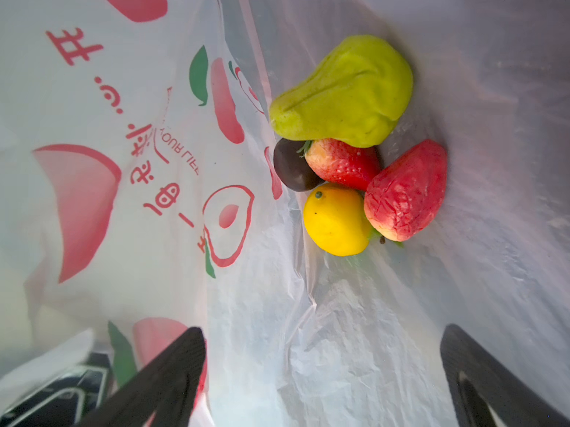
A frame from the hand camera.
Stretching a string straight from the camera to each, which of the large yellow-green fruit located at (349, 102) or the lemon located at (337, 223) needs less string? the large yellow-green fruit
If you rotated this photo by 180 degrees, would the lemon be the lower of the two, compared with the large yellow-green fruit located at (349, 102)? no
